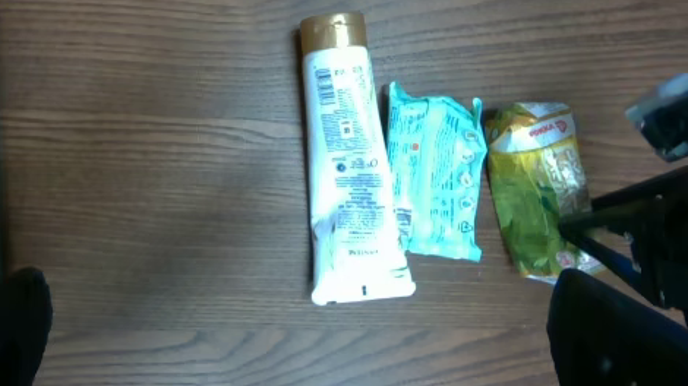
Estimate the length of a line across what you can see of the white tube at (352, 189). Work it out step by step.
True size: about 20.6 cm
Opposite edges: (334, 15), (364, 299)
Size in the image = sqrt((364 - 334)^2 + (299 - 15)^2) = 286 px
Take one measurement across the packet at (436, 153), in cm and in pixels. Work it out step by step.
True size: about 11.9 cm
Opposite edges: (436, 97), (436, 255)
Size in the image = 255 - 97 = 158 px
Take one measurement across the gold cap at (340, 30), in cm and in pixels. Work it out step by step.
True size: about 4.6 cm
Opposite edges: (301, 36), (365, 27)
Size in the image = sqrt((365 - 301)^2 + (36 - 27)^2) = 65 px
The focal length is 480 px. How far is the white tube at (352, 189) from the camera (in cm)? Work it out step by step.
Depth = focal length * true size / size in the image = 480 * 20.6 / 286 = 34.6 cm
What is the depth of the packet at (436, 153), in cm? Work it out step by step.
Depth = focal length * true size / size in the image = 480 * 11.9 / 158 = 36.2 cm
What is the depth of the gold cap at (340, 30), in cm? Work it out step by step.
Depth = focal length * true size / size in the image = 480 * 4.6 / 65 = 34.0 cm
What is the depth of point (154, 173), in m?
0.36
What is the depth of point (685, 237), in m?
0.26
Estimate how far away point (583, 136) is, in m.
0.40
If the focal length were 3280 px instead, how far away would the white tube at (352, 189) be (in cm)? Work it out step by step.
Depth = focal length * true size / size in the image = 3280 * 20.6 / 286 = 236.3 cm
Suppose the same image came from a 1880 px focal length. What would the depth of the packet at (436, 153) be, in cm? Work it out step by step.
Depth = focal length * true size / size in the image = 1880 * 11.9 / 158 = 141.6 cm
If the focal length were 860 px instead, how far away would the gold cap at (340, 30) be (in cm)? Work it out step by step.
Depth = focal length * true size / size in the image = 860 * 4.6 / 65 = 60.9 cm
